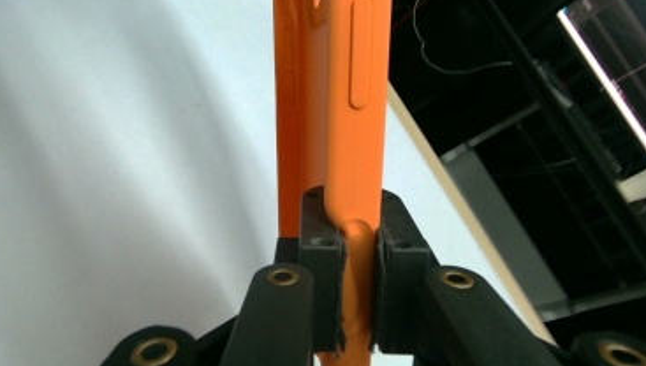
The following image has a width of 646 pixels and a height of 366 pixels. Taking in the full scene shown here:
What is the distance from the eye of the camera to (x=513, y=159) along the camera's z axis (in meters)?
1.486

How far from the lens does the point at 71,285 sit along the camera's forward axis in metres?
0.129

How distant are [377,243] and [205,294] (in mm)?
110

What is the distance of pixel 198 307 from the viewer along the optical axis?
0.517 feet

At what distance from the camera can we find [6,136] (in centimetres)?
13.6

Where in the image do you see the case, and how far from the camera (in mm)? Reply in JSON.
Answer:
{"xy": [351, 153], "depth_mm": 75}

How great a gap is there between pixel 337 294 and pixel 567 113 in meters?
1.027

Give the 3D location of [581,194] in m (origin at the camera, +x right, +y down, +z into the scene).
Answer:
(0.917, 0.041, 1.380)

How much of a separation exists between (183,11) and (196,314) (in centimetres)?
19.0

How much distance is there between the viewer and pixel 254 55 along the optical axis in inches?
10.90

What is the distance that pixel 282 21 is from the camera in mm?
109

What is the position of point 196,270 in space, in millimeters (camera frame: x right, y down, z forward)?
(-56, 38, 165)

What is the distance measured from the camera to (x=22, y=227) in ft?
0.414

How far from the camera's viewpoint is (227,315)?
0.543 ft

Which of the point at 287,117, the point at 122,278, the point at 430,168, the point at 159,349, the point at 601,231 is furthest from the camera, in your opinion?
the point at 601,231

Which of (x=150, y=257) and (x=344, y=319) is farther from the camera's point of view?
(x=150, y=257)
